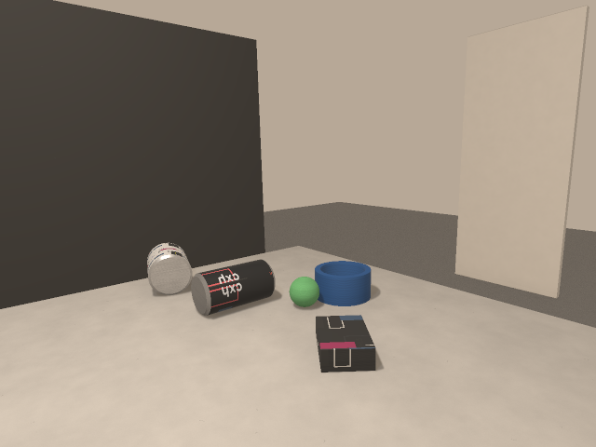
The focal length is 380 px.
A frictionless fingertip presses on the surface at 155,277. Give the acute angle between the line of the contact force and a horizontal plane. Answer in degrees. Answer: 0
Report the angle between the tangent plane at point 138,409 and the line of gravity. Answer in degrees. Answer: 90
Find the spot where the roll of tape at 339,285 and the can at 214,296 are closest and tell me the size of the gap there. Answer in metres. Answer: 0.068
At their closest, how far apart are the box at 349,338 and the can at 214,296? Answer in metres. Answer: 0.134
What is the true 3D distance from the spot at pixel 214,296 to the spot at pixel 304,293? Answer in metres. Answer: 0.134
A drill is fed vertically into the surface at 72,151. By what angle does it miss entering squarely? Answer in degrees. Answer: 90
